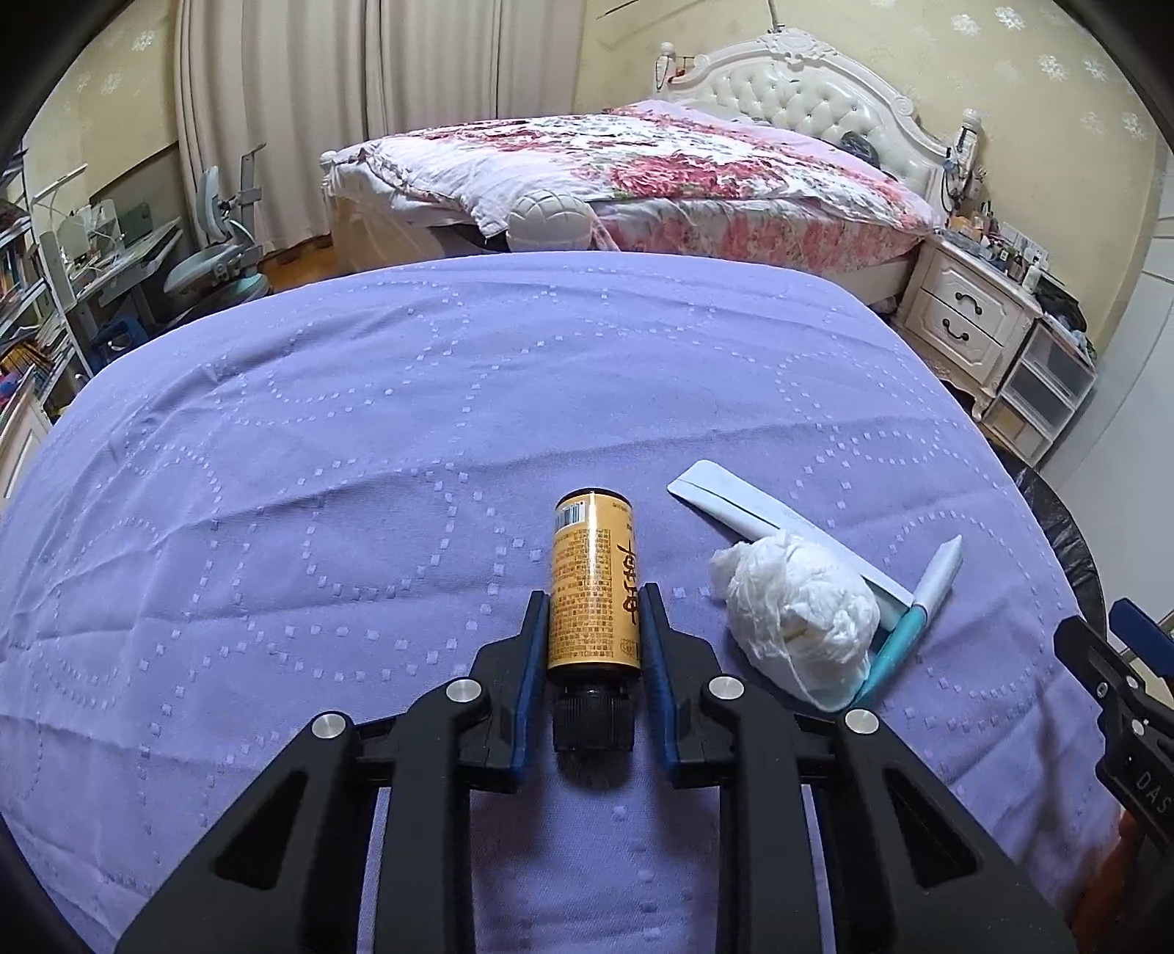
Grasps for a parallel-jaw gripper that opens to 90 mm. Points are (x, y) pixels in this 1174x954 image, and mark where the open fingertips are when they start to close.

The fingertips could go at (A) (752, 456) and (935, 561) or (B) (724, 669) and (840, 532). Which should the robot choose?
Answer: B

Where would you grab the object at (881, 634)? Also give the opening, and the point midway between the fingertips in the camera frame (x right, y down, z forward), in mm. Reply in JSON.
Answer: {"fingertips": [[774, 748], [827, 506]], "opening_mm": 87, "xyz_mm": [65, 35, 120]}

